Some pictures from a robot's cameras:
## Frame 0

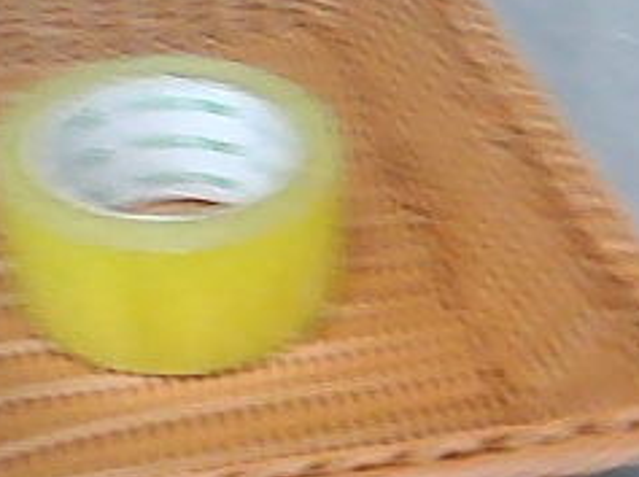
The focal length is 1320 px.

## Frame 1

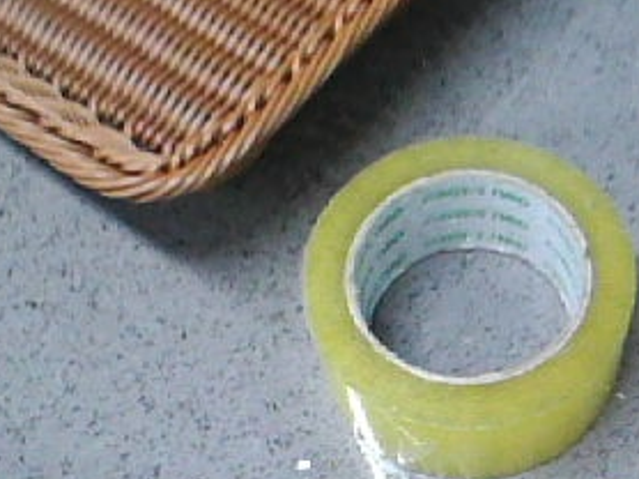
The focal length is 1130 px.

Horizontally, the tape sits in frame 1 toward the right.
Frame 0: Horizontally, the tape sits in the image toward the left.
